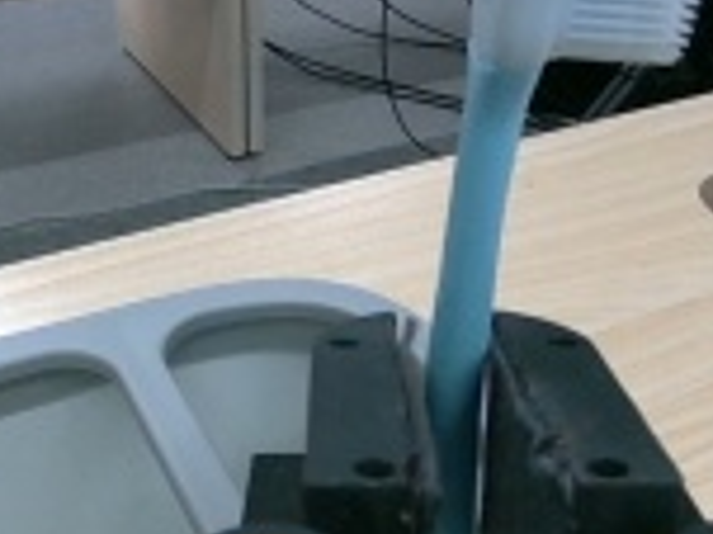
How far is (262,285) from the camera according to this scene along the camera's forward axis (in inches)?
5.42

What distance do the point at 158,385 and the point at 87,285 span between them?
218 millimetres

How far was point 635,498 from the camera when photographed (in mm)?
74

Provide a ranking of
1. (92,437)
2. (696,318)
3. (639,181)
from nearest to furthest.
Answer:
(92,437), (696,318), (639,181)

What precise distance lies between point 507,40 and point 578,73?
1493 millimetres

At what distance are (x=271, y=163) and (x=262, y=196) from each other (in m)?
0.104

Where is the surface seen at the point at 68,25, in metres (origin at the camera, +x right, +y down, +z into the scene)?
(-0.623, -0.518, 2.250)

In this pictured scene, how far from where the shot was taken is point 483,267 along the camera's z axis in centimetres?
9.8

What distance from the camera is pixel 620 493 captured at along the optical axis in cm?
7.4

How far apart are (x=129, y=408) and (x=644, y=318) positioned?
23.4 centimetres

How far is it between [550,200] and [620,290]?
61 millimetres

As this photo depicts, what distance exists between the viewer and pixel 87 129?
6.048 ft

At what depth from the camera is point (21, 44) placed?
2145mm

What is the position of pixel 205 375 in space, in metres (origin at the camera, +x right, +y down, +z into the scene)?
(-0.021, 0.015, 0.139)

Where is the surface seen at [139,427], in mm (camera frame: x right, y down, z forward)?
(-28, 21, 132)

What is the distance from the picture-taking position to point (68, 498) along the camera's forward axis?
0.462 ft

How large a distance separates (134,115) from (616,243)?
5.346 ft

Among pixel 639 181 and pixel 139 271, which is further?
pixel 639 181

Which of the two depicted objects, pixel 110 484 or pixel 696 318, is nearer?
pixel 110 484

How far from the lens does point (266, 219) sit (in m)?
0.371

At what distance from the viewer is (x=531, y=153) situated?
42.2 cm

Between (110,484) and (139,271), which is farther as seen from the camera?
(139,271)

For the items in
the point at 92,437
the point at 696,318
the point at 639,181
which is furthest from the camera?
the point at 639,181
